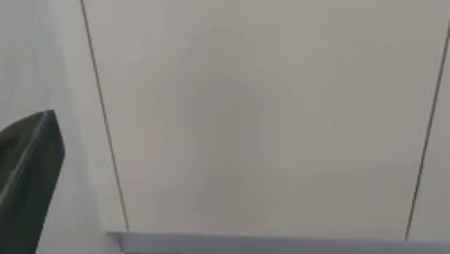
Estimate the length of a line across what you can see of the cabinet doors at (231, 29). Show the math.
Real size ≈ 39.0 cm
Endpoints: (90, 29), (447, 29)
Apparent size = 447 − 90 = 357 px
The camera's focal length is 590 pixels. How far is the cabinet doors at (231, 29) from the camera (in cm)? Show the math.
Depth = focal length × real size ÷ apparent size = 590 × 39.0 ÷ 357 = 64.5 cm
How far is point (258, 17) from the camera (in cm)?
63.4
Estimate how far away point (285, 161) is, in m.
0.755
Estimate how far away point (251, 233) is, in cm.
84.1
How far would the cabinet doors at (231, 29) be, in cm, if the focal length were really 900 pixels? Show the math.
Depth = focal length × real size ÷ apparent size = 900 × 39.0 ÷ 357 = 98.3 cm
